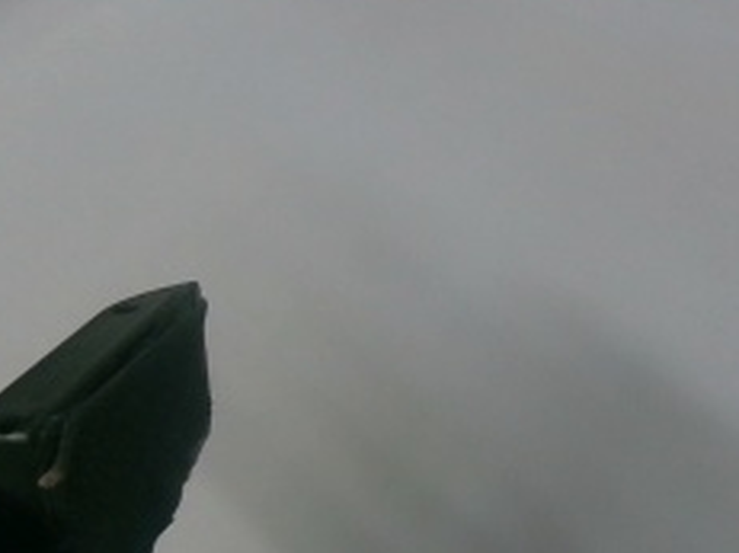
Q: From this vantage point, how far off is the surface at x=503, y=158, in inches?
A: Approximately 10 inches.
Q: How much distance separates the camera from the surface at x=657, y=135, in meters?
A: Approximately 0.26 meters.
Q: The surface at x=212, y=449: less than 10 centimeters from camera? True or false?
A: False.
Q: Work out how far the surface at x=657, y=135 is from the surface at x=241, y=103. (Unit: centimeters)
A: Approximately 16 centimeters.
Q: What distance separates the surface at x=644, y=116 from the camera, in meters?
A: Approximately 0.26 meters.
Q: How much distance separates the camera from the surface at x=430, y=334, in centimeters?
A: Approximately 22 centimeters.
